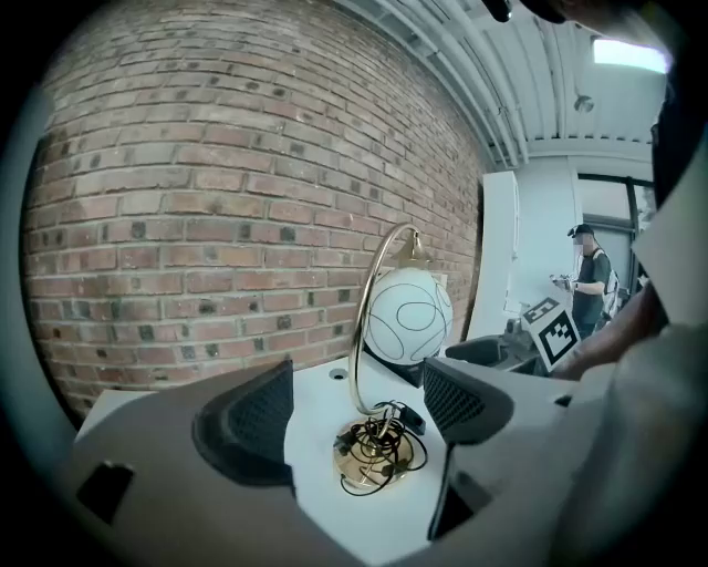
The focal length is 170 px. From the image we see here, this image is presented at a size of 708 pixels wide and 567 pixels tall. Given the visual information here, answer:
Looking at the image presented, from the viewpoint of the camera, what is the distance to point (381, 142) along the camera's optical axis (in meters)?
0.508

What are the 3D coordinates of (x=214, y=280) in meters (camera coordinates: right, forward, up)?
(-0.324, 0.313, 0.001)

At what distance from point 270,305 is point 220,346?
168 mm

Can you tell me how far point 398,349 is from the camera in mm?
180

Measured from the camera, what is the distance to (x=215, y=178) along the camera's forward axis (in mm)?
271

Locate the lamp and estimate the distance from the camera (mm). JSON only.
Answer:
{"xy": [405, 317], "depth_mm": 175}

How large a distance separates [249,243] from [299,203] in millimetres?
161

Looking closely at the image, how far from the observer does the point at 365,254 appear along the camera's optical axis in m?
0.554

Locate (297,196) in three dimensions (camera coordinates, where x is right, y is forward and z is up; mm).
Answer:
(-153, 392, 220)

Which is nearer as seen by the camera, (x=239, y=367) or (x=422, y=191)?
(x=239, y=367)

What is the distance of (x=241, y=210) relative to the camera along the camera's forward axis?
1.061 feet

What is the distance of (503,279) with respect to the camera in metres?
1.025

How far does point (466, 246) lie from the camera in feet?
3.548

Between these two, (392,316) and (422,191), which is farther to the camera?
(422,191)

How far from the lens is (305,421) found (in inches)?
11.68

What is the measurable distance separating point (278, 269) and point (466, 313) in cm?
152.8

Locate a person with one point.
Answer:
(593, 276)

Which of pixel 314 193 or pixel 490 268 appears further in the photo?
pixel 490 268

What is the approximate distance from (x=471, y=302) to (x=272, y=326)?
161.7cm
